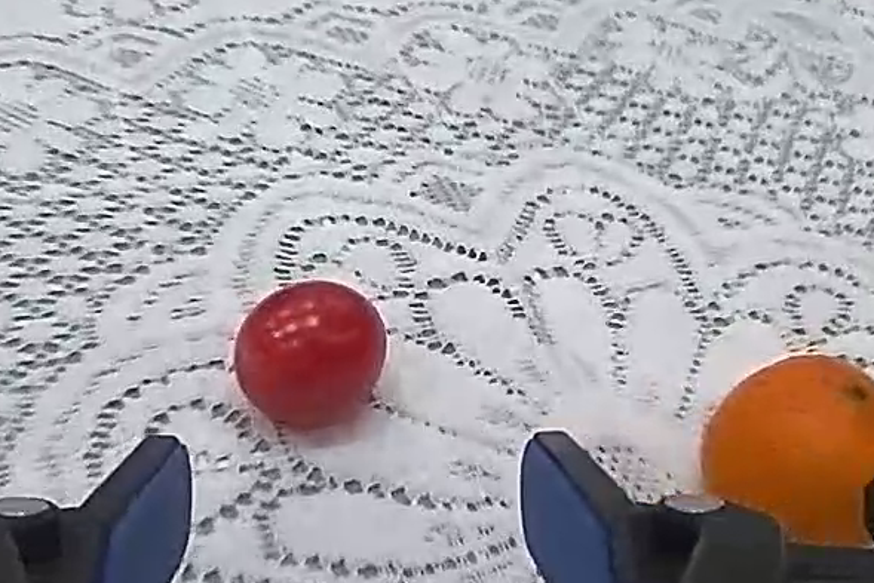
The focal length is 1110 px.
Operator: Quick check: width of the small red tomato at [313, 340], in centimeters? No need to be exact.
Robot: 3 centimeters
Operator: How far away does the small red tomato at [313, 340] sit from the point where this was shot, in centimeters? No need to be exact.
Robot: 22 centimeters
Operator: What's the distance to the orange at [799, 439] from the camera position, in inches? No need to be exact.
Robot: 8 inches
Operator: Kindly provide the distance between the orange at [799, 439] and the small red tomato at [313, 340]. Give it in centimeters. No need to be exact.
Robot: 10 centimeters
